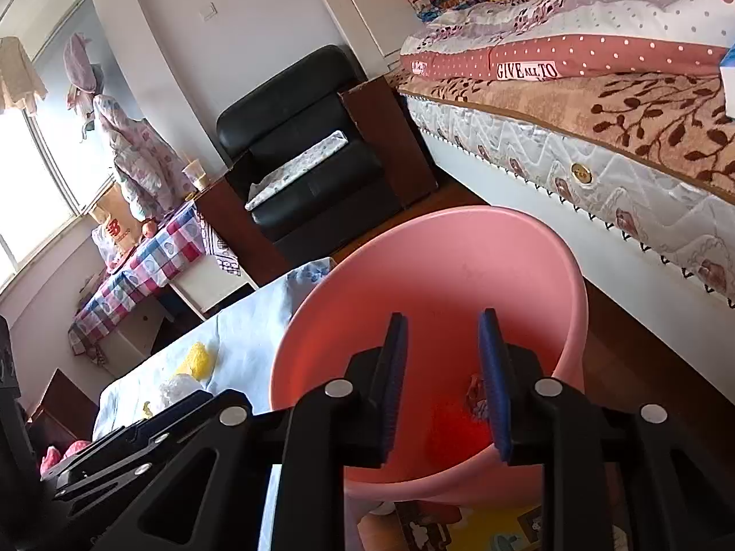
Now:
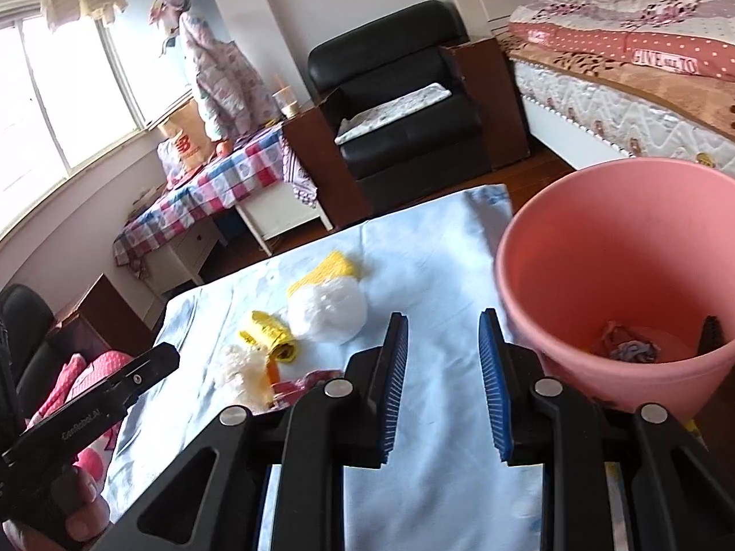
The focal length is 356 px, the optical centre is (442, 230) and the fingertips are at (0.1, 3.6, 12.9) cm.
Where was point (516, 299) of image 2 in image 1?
[291, 395]
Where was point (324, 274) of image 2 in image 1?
[187, 367]
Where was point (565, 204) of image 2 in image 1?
[365, 277]
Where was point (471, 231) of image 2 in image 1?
[282, 318]
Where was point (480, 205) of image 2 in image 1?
[298, 286]
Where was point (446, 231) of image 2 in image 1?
[270, 317]
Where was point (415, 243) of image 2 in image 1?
[252, 331]
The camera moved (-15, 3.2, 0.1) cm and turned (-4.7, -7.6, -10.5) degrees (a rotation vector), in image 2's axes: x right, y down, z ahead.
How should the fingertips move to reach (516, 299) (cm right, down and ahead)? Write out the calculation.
In image 1: (291, 395)
Lens distortion: too large to triangulate
Depth ≈ 22.5 cm
Right of the camera ≈ 4.9 cm
Down from the camera ≈ 4.4 cm
Offset = (right, down, depth) - fingertips = (4.9, 4.4, 22.5) - (0.1, 3.6, 12.9) = (4.8, 0.8, 9.6) cm
Is that point where the fingertips would close? no
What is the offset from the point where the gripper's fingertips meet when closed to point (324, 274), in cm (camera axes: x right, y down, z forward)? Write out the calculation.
In image 1: (187, 367)
Lens distortion: too large to triangulate
Depth ≈ 36.5 cm
Right of the camera ≈ -12.6 cm
Down from the camera ≈ 4.7 cm
Offset = (right, down, depth) - fingertips = (-12.6, 4.7, 36.5) - (0.1, 3.6, 12.9) = (-12.7, 1.1, 23.6) cm
Is that point where the fingertips would close? no
